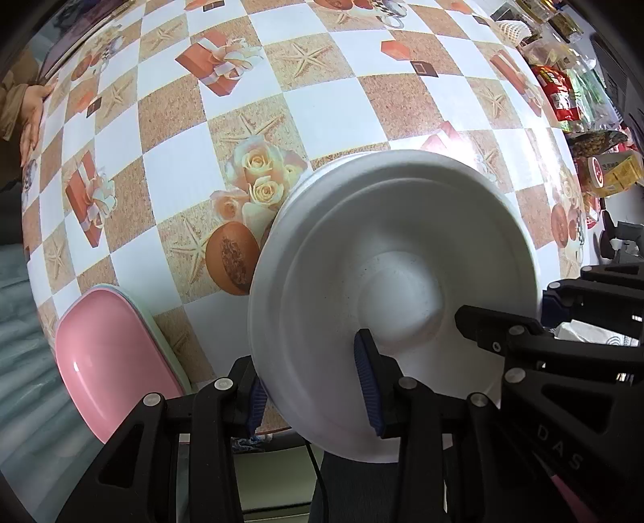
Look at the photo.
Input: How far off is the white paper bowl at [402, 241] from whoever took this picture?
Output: 4.9 inches.
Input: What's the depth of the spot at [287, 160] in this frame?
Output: 6.6 inches.
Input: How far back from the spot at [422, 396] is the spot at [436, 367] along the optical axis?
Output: 2.2 inches.
